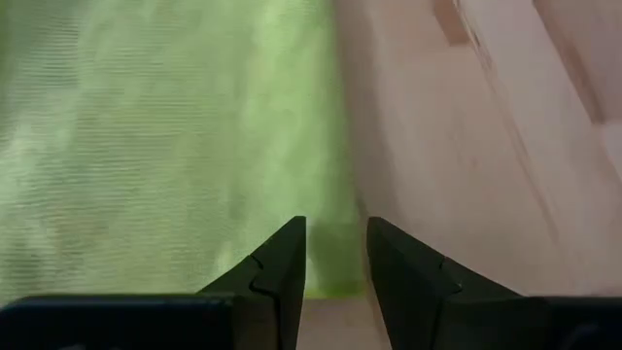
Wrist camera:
Question: How far is it, along the gripper's heading, from the fingertips to the cloth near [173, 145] (centimeters)?
Answer: 3.6

Question: In the gripper's own coordinates, how far up or down is the cloth from its approach axis (centimeters)?
Answer: 2.2 up

Question: How much do the fingers need to go left or right to get in line with the cloth (centimeters)?
Answer: 7.1 to the left

